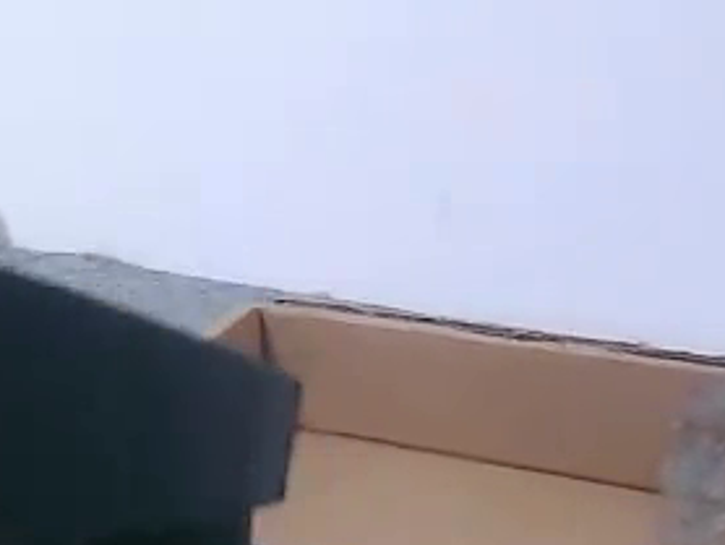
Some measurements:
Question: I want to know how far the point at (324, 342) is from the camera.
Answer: Around 339 millimeters.

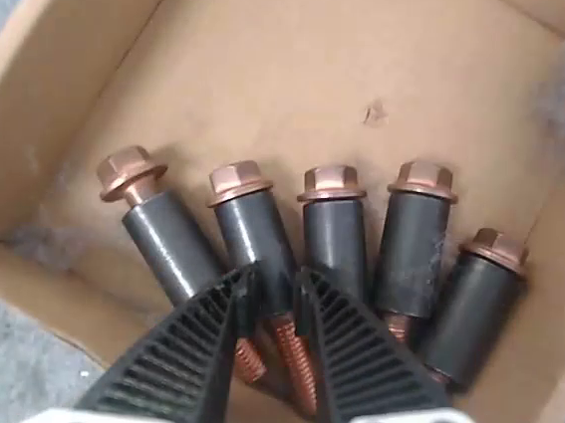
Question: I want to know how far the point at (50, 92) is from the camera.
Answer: Around 118 millimeters.

